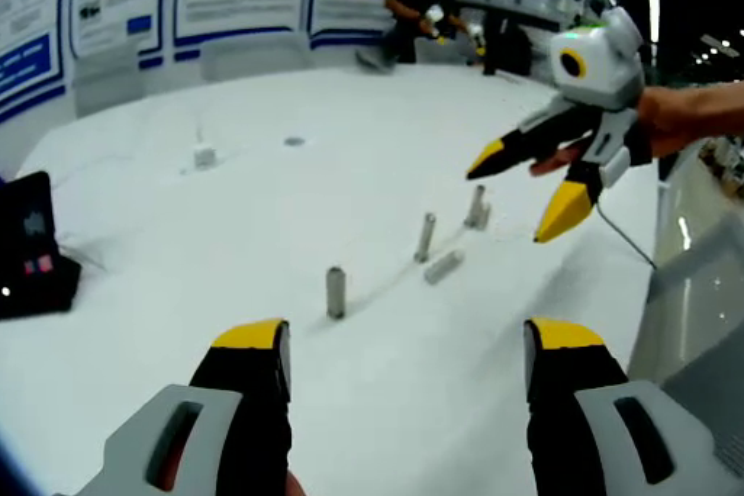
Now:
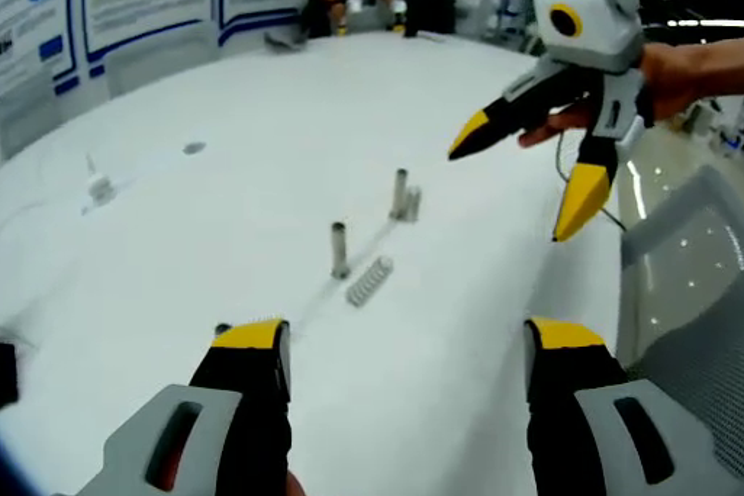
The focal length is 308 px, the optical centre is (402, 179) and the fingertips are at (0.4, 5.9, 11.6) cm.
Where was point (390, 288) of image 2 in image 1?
[458, 277]
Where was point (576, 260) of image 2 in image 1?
[609, 285]
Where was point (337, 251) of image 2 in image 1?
[423, 239]
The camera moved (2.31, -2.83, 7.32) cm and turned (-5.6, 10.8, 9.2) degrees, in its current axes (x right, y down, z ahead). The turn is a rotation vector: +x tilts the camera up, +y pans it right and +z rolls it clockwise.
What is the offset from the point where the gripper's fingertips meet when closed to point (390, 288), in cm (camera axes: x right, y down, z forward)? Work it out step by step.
In image 1: (458, 277)
Lens distortion: small
With the camera's turn undone = (458, 277) rotated by (5.6, -10.8, -9.2) degrees = (411, 238)
Shift in y = 238 − 288 = -50 px
Pixels from centre = 238 − 179 = 59 px
Depth = (focal length × move down − pixels from centre × move ahead) / shift = (308 × (-2.83) − 59 × 7.32) / (-50) = (-871.64 − 431.88) / (-50) = -1303.52 / (-50) = 26.1 cm
Right of the camera ≈ -1.1 cm
Down from the camera ≈ 9.6 cm
Offset = (right, down, depth) − fingertips = (-1.1, 9.6, 26.1) − (0.4, 5.9, 11.6) = (-1.5, 3.7, 14.5) cm
Between the fingers? no
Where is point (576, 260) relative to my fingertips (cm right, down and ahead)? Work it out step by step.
In image 1: (609, 285)
Lens distortion: too large to triangulate
Depth ≈ 29.4 cm
Right of the camera ≈ 19.3 cm
Down from the camera ≈ 8.9 cm
Offset = (right, down, depth) − fingertips = (19.3, 8.9, 29.4) − (0.4, 5.9, 11.6) = (18.9, 3.0, 17.8) cm
Between the fingers? no
